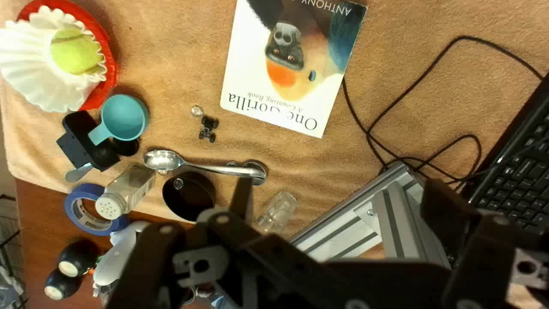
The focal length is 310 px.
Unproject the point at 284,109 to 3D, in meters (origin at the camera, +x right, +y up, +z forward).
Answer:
(0.011, 0.067, 0.454)

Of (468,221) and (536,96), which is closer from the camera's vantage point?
(468,221)

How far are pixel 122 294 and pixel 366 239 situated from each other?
0.452 meters

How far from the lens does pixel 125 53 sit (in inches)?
18.12

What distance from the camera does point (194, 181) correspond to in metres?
0.505

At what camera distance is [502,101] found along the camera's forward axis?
405 millimetres

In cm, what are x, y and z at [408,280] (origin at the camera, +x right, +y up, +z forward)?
(3.7, -3.5, 8.8)

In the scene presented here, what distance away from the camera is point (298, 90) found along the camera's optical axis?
0.437 m

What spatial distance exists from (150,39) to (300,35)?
21.4 cm

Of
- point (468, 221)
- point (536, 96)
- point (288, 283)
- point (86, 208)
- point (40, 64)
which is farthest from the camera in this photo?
point (86, 208)

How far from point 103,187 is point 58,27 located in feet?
0.950

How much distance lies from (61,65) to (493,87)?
1.862 ft

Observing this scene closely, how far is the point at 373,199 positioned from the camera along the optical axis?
439 millimetres

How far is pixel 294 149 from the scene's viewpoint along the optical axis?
48.7cm

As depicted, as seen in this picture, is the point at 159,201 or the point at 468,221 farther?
the point at 159,201

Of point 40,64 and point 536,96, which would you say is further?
point 40,64

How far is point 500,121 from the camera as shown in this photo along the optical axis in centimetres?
41.6

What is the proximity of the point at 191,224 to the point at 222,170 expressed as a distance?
13.1 centimetres

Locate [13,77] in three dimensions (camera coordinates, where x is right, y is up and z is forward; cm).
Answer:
(-35.1, 10.4, 42.0)

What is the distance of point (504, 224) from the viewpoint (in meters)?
0.112

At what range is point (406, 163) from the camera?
462 millimetres

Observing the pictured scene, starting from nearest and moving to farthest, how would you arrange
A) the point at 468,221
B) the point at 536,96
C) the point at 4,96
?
the point at 468,221 < the point at 536,96 < the point at 4,96

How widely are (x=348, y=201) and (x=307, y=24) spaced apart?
25.7 cm
